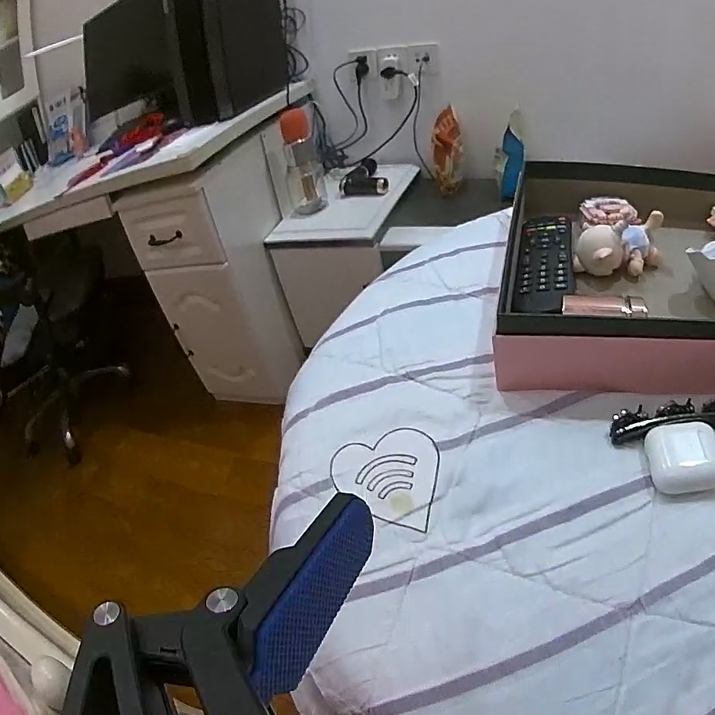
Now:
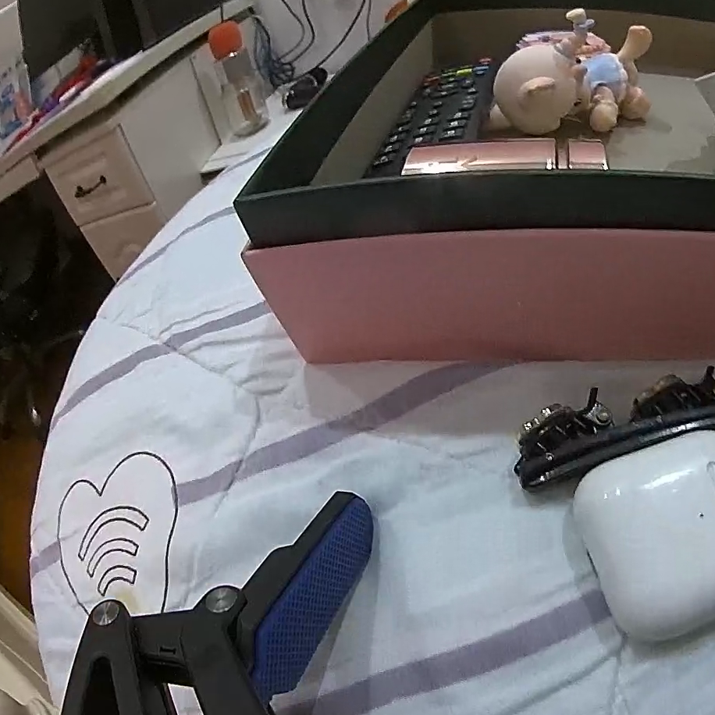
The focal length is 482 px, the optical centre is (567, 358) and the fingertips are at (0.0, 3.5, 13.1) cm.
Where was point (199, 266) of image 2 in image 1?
[409, 334]
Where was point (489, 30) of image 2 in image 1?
[560, 193]
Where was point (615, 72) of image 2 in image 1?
[642, 240]
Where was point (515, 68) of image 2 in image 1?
[589, 240]
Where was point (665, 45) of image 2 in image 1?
[671, 210]
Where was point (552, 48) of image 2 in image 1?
[609, 229]
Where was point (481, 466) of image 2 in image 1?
[593, 431]
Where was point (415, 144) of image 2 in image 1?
[541, 284]
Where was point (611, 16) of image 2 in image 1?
[637, 188]
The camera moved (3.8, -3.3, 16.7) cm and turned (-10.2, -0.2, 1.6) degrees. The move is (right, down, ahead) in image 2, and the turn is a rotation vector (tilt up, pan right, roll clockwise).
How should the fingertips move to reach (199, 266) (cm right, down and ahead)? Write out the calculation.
Same point in image 1: (409, 334)
Lens distortion: too large to triangulate
Depth by eye ≈ 14.9 cm
Right of the camera ≈ -14.8 cm
Down from the camera ≈ -3.7 cm
From the fingertips = (right, down, depth) − fingertips = (-14.8, -3.7, 14.9) − (0.0, 3.5, 13.1) = (-14.8, -7.2, 1.8) cm
Would the fingertips close on that exact spot? no
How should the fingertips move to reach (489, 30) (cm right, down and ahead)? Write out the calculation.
Same point in image 1: (560, 193)
Lens distortion: too large to triangulate
Depth by eye ≈ 24.1 cm
Right of the camera ≈ -4.8 cm
Down from the camera ≈ -20.0 cm
From the fingertips = (right, down, depth) − fingertips = (-4.8, -20.0, 24.1) − (0.0, 3.5, 13.1) = (-4.8, -23.5, 11.0) cm
Would the fingertips close on that exact spot? no
